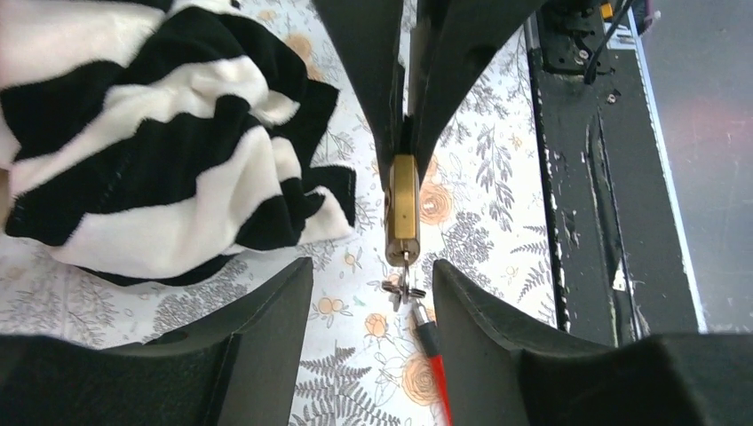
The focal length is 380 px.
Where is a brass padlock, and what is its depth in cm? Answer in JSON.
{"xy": [400, 195], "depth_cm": 13.0}
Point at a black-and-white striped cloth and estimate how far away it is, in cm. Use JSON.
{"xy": [165, 111], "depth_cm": 25.9}
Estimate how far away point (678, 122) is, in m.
0.393
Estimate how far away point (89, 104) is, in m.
0.234
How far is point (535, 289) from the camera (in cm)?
33.0
